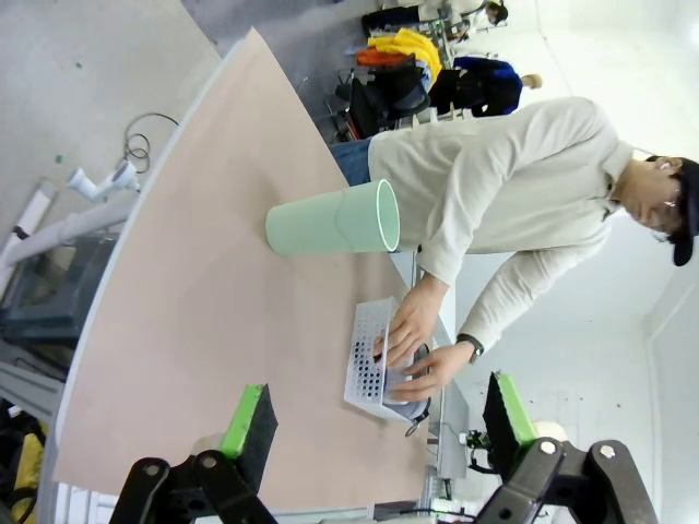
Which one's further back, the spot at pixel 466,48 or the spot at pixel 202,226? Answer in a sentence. The spot at pixel 466,48 is the more distant one.
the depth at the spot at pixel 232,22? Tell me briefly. About 182 centimetres from the camera.
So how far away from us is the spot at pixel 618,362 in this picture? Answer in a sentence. The depth is 287 centimetres.
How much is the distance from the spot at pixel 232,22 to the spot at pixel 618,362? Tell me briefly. 384 centimetres
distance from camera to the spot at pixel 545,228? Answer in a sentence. It's about 82 centimetres away.
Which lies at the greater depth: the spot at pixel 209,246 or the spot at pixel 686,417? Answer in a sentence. The spot at pixel 686,417 sits farther back.
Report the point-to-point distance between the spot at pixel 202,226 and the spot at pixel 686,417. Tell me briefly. 320 centimetres
